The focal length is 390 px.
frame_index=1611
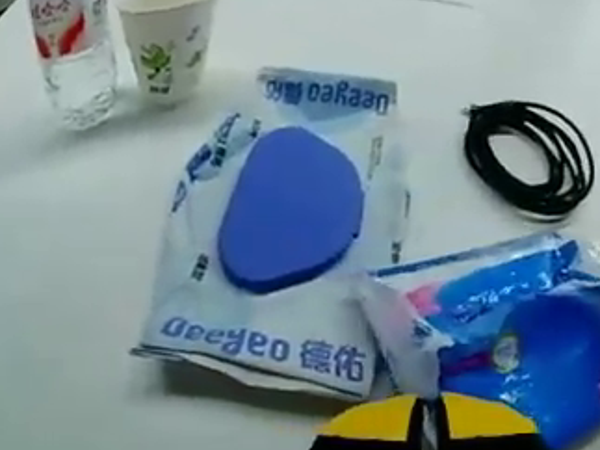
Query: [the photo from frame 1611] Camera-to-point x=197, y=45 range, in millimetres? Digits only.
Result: 253
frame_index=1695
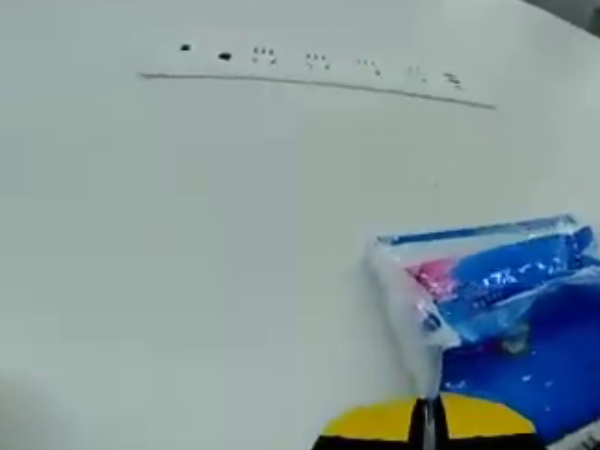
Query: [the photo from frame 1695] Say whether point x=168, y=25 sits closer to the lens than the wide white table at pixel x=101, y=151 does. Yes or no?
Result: no
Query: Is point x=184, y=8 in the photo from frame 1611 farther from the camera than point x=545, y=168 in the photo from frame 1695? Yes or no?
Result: no
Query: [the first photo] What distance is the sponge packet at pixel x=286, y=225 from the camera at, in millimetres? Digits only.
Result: 210
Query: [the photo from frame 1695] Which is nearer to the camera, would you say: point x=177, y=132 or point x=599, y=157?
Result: point x=177, y=132
